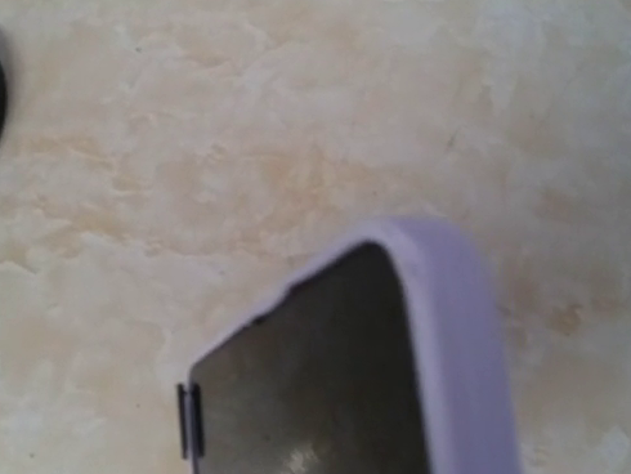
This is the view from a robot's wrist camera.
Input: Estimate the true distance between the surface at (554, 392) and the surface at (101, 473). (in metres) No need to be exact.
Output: Approximately 0.19 metres
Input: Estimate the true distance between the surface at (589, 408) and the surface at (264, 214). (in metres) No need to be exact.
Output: Approximately 0.16 metres
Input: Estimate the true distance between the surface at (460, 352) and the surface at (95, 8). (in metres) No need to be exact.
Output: Approximately 0.30 metres
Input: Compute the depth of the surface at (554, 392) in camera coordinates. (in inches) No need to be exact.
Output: Approximately 10 inches
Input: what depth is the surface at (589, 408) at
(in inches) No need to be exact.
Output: Approximately 10 inches
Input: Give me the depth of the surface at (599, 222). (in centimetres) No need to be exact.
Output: Approximately 27 centimetres
